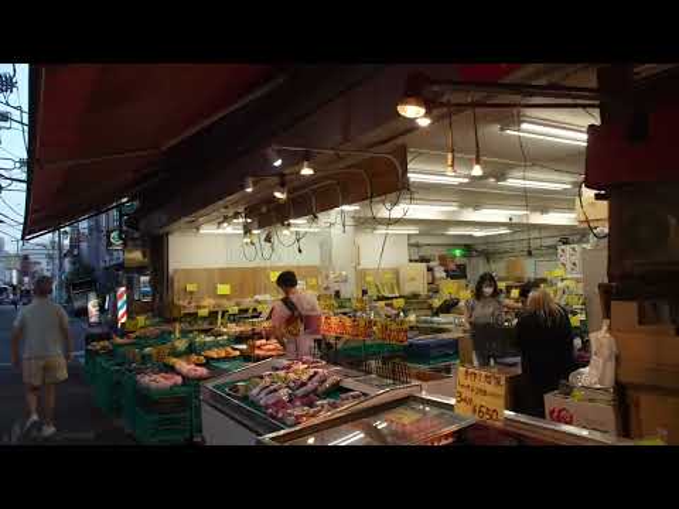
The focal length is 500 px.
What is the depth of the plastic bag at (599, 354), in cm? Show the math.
Edges: (606, 319), (600, 388)
True size: about 40.1 cm
Apparent size = sqrt((606 - 600)^2 + (388 - 319)^2) = 69 px
Depth = focal length * true size / apparent size = 500 * 40.1 / 69 = 290.6 cm
